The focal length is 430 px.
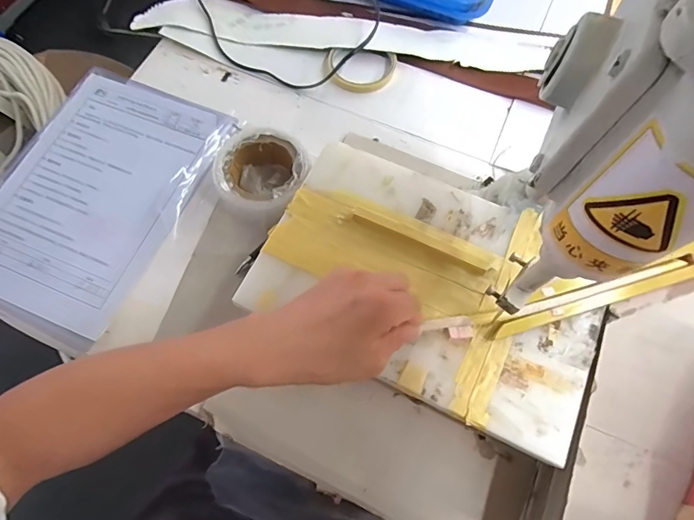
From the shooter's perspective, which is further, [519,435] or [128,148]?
[128,148]

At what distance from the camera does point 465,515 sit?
1.251 ft

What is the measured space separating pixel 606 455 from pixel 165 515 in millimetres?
475

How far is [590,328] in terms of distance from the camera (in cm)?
38.2

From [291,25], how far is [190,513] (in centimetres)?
63.3

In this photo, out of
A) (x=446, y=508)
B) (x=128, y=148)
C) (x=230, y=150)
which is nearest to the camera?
(x=446, y=508)

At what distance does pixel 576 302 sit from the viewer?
380 mm

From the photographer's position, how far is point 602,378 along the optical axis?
0.366 meters

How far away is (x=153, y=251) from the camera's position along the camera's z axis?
0.456m

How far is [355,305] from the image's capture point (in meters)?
0.298

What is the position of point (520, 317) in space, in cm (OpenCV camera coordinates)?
(14.6, 4.9, 37.3)

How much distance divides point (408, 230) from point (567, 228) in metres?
0.182

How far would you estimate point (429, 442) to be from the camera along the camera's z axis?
1.320ft

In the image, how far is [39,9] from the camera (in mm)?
1324

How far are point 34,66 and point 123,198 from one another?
1.628 feet

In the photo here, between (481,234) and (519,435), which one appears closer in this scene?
(519,435)

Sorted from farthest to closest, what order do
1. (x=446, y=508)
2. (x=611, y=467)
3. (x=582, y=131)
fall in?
(x=446, y=508), (x=611, y=467), (x=582, y=131)

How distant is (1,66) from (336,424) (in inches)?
33.98

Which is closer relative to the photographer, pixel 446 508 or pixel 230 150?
pixel 446 508

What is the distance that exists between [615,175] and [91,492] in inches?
26.19

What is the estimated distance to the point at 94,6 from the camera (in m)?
1.412

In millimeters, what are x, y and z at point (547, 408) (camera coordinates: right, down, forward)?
(160, 119, 355)

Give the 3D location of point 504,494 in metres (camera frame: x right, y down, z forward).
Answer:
(0.137, 0.206, 0.385)
